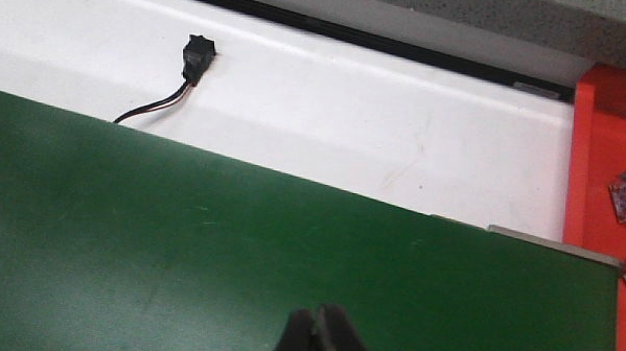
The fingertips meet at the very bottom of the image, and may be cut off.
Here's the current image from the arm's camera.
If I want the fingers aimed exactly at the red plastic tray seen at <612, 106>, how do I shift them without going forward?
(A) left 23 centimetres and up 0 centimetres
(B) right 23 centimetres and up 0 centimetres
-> B
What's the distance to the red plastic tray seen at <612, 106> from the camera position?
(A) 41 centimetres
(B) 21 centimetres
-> A
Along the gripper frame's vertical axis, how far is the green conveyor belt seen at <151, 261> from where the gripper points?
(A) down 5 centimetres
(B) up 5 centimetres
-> A
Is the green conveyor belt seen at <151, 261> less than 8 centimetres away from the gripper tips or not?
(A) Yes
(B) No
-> B
